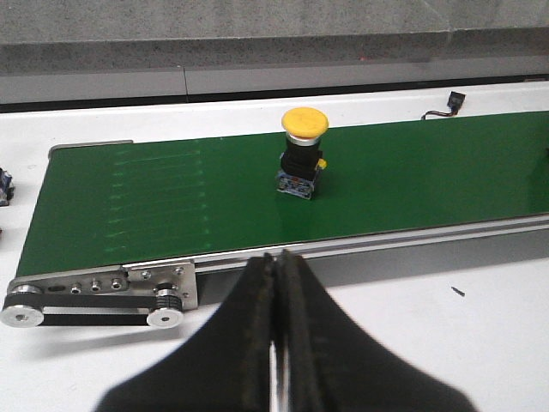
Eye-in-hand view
Q: Determine whether the yellow button near x=302, y=122 is narrower than 0.7 inches. Reply YES or NO.
A: NO.
